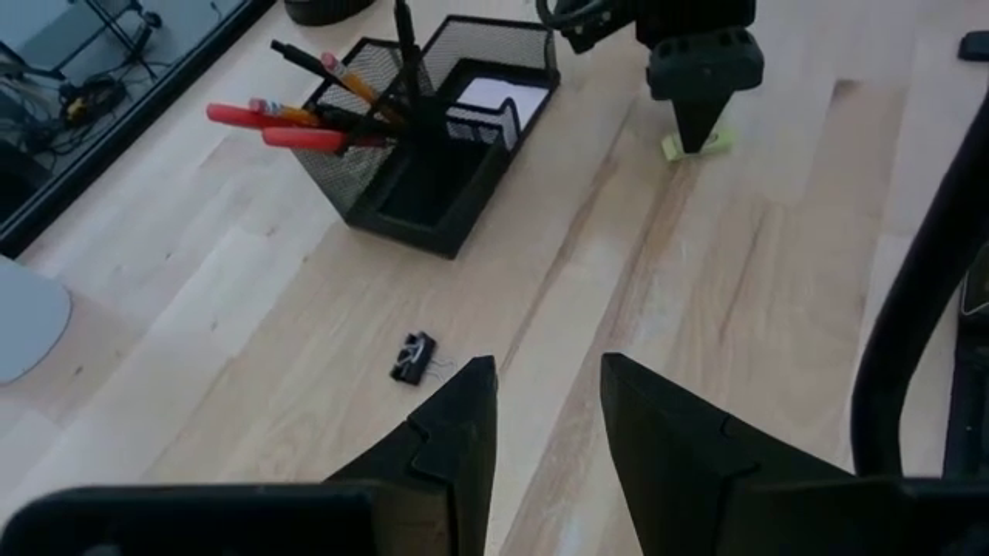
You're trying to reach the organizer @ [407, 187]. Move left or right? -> left
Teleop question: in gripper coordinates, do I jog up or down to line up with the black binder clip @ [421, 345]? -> down
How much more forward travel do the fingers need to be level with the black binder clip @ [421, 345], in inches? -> 7.8in
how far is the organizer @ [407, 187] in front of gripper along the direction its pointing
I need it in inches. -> 12.1in
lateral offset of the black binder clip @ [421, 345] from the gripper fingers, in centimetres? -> 6.2cm left
